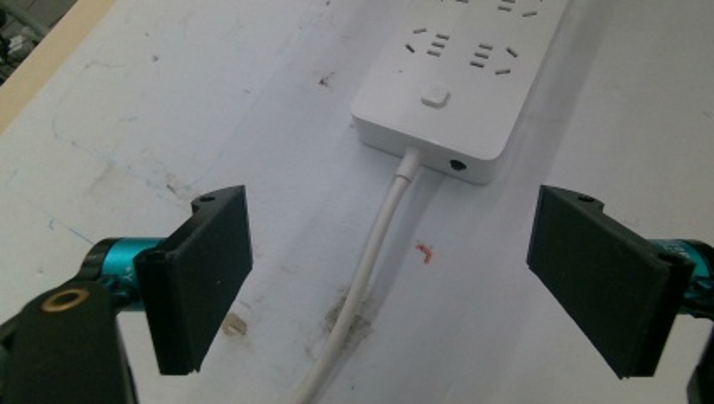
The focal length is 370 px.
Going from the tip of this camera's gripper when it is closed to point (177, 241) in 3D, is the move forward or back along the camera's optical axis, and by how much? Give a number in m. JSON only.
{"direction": "back", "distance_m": 0.038}

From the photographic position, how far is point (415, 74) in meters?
0.20

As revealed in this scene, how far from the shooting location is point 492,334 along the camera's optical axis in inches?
6.86

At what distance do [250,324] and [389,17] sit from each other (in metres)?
0.22

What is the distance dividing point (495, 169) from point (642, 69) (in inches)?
4.37

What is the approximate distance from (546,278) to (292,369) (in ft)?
0.45

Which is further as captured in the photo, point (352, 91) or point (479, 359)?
point (352, 91)

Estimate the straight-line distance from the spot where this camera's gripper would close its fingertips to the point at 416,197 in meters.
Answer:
0.10

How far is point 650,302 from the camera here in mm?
68

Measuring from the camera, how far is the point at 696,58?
20.4 centimetres

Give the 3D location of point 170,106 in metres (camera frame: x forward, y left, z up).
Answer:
(0.273, 0.140, 0.072)

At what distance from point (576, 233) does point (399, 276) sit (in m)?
0.11

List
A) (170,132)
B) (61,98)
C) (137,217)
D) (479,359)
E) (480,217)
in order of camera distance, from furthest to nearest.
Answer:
(61,98) > (170,132) > (137,217) > (480,217) > (479,359)

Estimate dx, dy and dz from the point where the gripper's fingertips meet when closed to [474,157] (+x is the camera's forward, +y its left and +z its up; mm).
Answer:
(64, -47, 29)

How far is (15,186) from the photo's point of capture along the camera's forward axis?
277mm

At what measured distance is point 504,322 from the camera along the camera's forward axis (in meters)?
0.17

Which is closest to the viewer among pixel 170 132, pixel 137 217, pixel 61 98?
pixel 137 217

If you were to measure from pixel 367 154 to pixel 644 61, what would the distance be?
168 millimetres

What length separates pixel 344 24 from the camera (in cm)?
26.7

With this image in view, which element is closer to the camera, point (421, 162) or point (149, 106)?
point (421, 162)

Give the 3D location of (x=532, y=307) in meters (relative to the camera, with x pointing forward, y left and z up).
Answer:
(0.175, -0.084, -0.051)

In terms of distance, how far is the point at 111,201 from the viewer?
252 millimetres

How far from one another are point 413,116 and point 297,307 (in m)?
0.12

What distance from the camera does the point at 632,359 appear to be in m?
0.07

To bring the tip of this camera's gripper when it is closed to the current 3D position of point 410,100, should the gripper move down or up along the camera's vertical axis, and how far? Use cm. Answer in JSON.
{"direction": "up", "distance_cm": 6.2}

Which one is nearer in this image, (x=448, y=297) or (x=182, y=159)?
(x=448, y=297)

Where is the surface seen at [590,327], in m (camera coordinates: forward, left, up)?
(0.084, -0.054, -0.029)
